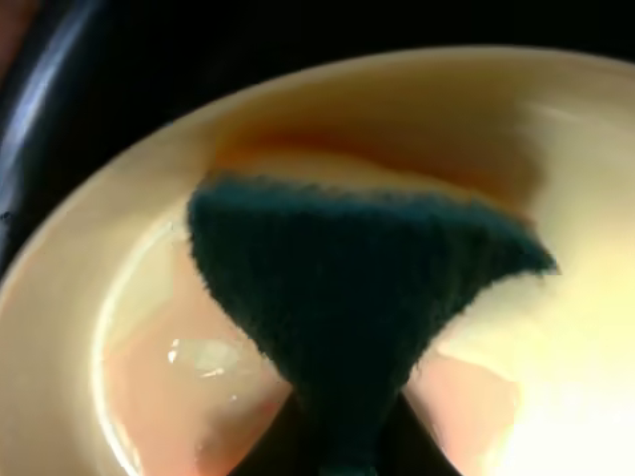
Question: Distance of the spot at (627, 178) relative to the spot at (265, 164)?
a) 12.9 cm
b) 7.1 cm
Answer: b

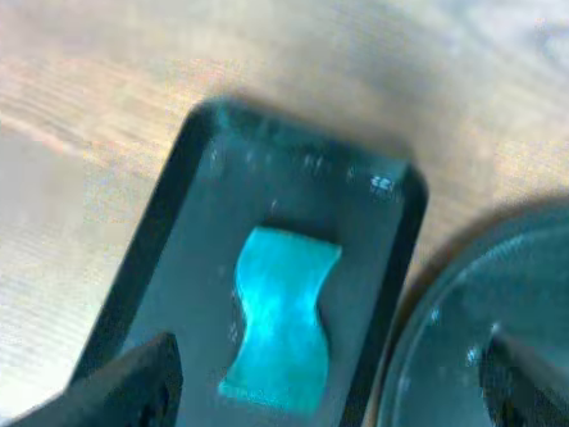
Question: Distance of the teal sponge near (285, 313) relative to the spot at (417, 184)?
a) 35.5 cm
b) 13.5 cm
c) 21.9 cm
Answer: b

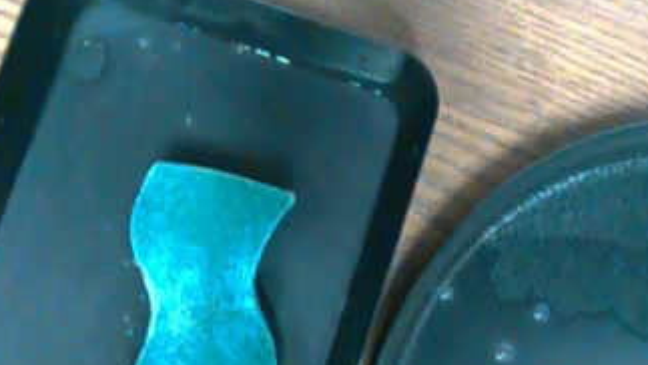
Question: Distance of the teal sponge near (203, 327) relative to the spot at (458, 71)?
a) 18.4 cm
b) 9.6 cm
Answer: a

